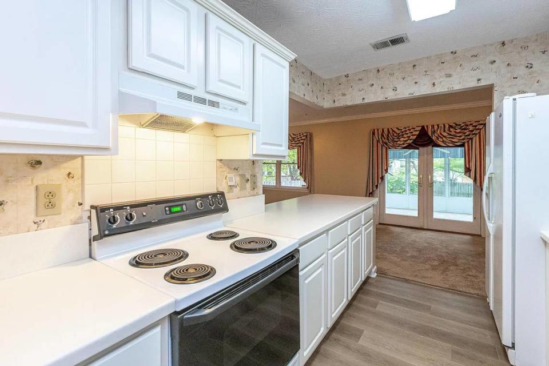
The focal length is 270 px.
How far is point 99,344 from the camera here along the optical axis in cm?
65

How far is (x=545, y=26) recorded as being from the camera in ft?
7.51

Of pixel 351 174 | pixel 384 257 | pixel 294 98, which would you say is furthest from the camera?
pixel 351 174

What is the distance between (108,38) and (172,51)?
11.7 inches

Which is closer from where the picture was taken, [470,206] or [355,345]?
[355,345]

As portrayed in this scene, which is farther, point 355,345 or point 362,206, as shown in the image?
point 362,206

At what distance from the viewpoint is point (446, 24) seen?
2293 mm

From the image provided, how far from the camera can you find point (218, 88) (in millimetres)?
1446

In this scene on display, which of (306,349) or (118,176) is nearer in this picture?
(118,176)

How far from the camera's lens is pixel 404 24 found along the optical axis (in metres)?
2.28

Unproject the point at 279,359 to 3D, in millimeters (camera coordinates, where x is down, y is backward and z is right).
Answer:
(836, -1264, 23)

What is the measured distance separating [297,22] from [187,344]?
7.64 ft

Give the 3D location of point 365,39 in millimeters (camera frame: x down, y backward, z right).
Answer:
(-1351, -2506, 857)

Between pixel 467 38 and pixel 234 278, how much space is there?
9.89 feet

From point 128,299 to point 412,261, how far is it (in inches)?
145

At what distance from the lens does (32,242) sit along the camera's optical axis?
1025 mm

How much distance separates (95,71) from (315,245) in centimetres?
139

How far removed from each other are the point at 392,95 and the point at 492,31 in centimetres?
100

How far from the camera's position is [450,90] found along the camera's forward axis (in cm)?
286

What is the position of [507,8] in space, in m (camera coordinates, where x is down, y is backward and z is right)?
(-1.34, -2.05, 1.79)

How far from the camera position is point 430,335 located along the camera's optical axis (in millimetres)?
2033

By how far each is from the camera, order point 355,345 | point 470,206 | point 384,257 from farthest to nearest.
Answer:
1. point 470,206
2. point 384,257
3. point 355,345

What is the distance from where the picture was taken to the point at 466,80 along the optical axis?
109 inches
